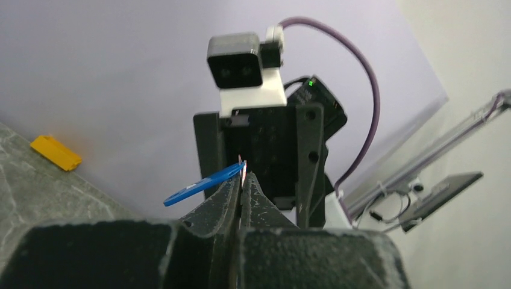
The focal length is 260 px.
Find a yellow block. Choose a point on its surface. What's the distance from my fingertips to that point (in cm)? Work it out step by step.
Where the fingertips would meet: at (244, 176), depth ≈ 14.9 cm
Yellow block: at (45, 144), depth ≈ 61.9 cm
Forward = object depth - fingertip depth = 61.9 - 14.9 = 47.0 cm
Right of the fingertips ≈ -49.8 cm
Down from the fingertips ≈ -2.1 cm
Distance = √(forward² + right² + down²) = √(47.0² + (-49.8)² + (-2.1)²) = 68.5 cm
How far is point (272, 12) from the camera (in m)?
0.61
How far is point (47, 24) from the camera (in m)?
0.57
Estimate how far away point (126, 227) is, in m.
0.03
